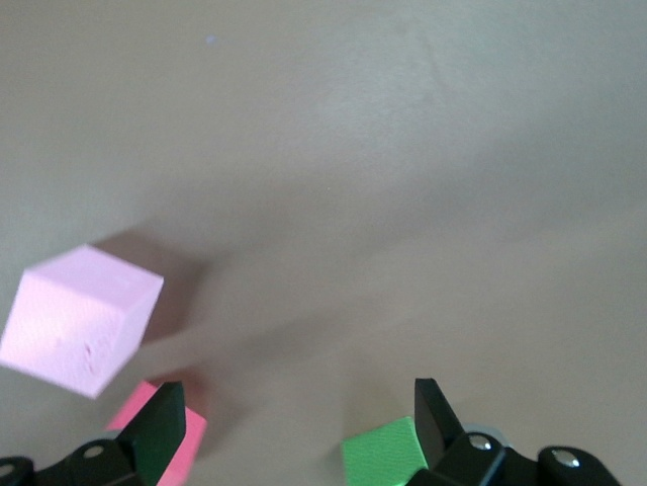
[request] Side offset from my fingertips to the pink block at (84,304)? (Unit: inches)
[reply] Close to 5.0 inches left.
